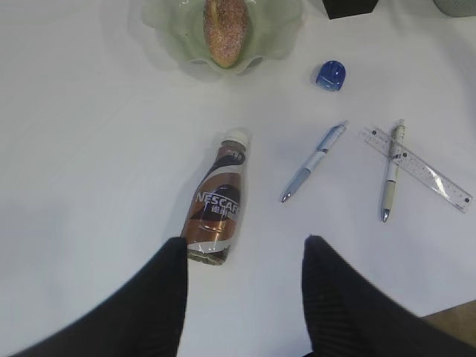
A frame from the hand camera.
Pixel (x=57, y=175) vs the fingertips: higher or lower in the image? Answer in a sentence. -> Pixel (x=57, y=175) is higher in the image.
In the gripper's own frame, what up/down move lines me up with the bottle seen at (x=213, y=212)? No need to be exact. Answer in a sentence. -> Shift 12 cm down.
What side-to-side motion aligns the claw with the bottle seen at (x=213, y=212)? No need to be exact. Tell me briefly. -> Something like 3 cm to the left.
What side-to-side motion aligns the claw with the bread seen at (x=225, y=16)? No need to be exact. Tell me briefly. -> Something like 2 cm to the left.
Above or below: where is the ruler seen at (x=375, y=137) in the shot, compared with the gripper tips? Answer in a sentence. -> In the shot, the ruler seen at (x=375, y=137) is above the gripper tips.
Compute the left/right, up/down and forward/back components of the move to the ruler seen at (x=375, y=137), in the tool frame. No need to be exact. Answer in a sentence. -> You'd move 18 cm to the right, 7 cm down and 38 cm forward.
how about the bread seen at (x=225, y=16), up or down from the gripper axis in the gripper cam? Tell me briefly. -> Up, toward the bread seen at (x=225, y=16).
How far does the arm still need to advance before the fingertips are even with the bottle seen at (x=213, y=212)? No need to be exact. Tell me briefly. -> Close to 26 cm.
